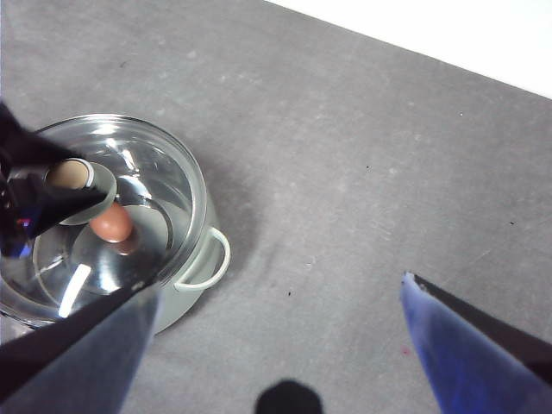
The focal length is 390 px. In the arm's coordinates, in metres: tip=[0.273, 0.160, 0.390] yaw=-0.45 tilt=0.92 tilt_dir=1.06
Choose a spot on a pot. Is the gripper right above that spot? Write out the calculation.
Pot: pixel (194, 279)
Spot straight below the gripper: (251, 395)
Gap right in the image ≈ -0.067 m
Gap up in the image ≈ 0.095 m
Image right, in the arm's axes = (cos(yaw), sin(yaw)) = (cos(-0.45), sin(-0.45)) = (0.900, -0.435)
Image up, in the arm's axes = (-sin(yaw), cos(yaw)) = (0.435, 0.900)
Move = gap right × image right + gap up × image up = -0.067 × (0.900, -0.435) + 0.095 × (0.435, 0.900) = (-0.019, 0.115) m
Target = tip + move = (0.273, 0.160) + (-0.019, 0.115) = (0.254, 0.275) m
Length of the move = √((-0.019)² + 0.115²) = 0.117 m
Lined up (within 0.02 m)? 0.117 ≥ 0.02, so no
